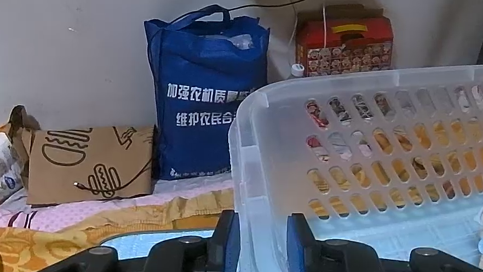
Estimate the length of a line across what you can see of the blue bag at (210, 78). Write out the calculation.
Actual size ≈ 35.8 cm
Opposite edges: (204, 8), (220, 172)
Size in the image = sqrt((220 - 204)^2 + (172 - 8)^2) = 165 px
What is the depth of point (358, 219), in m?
0.28
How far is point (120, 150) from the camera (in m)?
0.87
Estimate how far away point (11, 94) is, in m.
0.80
